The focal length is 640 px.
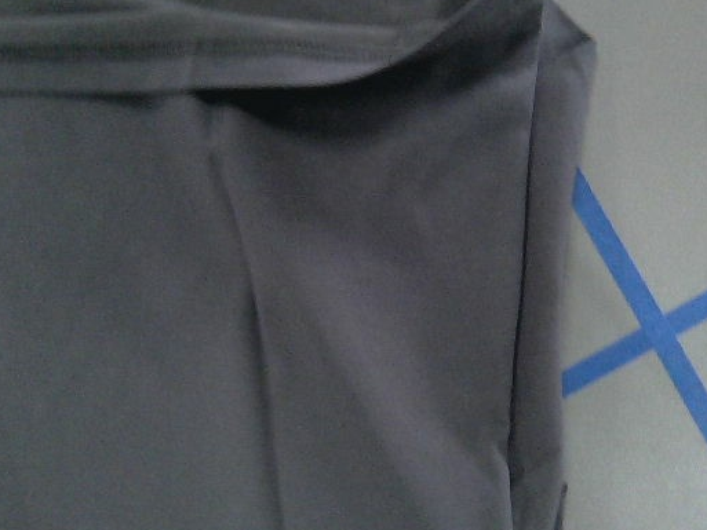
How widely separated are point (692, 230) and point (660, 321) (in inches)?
1.56

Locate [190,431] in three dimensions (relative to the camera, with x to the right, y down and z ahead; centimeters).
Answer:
(-7.0, 7.2, 28.0)

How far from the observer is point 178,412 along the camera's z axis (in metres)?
0.281

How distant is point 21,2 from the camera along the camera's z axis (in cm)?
29.7

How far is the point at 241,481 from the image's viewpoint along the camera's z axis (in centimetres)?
27.6

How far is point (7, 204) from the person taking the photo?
11.60 inches

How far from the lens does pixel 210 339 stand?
0.280m

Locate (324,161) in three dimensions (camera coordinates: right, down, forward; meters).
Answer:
(-0.012, -0.045, 0.277)

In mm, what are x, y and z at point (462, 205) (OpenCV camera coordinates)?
(46, -25, 268)

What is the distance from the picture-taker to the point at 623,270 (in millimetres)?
258

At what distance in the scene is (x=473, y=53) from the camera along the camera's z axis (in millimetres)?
269

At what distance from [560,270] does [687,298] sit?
52 millimetres

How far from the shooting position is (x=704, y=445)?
25.2 cm

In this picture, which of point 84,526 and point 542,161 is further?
point 84,526

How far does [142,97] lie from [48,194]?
6.1 centimetres

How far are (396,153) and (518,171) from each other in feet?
0.172

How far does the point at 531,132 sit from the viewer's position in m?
0.265

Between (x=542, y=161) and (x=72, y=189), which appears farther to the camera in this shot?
(x=72, y=189)

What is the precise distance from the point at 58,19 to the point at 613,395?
29.3 centimetres

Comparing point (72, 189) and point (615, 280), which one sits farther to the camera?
point (72, 189)

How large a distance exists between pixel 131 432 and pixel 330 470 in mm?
89
